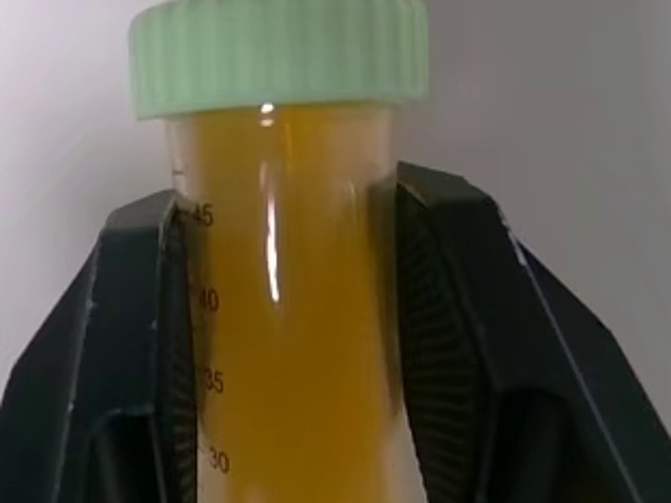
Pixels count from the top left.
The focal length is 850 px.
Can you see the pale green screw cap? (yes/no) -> Yes.
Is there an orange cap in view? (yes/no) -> No.
